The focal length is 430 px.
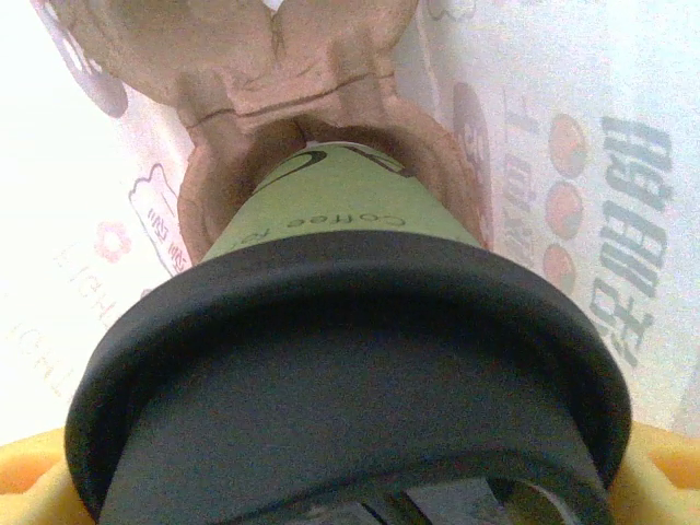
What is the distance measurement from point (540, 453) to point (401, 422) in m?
0.018

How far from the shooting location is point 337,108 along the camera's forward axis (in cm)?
14.3

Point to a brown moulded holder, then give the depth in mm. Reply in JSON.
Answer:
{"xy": [317, 77], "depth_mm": 139}

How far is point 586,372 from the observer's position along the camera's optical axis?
0.215ft

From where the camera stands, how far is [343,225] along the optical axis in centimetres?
7.1

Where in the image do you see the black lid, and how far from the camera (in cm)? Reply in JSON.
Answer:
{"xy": [350, 383], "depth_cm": 5.3}

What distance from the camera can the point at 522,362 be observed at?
6.3 centimetres

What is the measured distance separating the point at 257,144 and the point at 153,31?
0.045 m

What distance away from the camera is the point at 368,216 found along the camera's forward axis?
76 mm

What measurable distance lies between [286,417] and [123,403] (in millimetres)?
32

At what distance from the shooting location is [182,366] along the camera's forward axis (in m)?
0.062

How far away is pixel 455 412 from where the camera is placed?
52mm

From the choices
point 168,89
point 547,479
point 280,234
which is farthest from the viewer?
point 168,89

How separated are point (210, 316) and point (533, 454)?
0.147ft

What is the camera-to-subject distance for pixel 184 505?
0.048 metres

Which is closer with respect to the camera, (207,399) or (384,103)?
(207,399)

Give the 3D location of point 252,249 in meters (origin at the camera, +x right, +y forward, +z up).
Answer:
(-0.014, 0.063, 0.003)

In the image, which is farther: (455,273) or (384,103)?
(384,103)

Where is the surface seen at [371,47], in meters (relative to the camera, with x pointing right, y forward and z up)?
(0.007, 0.136, 0.070)
